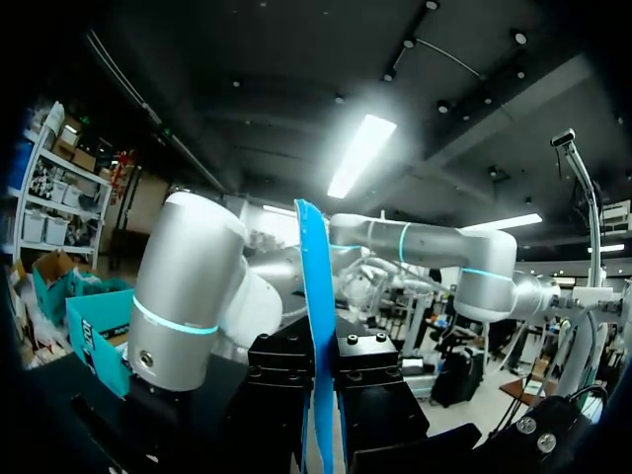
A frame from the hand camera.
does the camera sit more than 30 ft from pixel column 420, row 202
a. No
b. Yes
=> a
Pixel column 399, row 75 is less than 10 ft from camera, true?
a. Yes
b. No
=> a
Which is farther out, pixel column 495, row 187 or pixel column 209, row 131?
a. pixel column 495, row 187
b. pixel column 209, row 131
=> b
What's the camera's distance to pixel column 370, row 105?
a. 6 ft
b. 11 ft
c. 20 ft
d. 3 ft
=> a
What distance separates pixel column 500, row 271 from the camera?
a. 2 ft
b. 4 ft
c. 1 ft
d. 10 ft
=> c
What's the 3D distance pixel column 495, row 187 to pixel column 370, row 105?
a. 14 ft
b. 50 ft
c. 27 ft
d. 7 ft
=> d
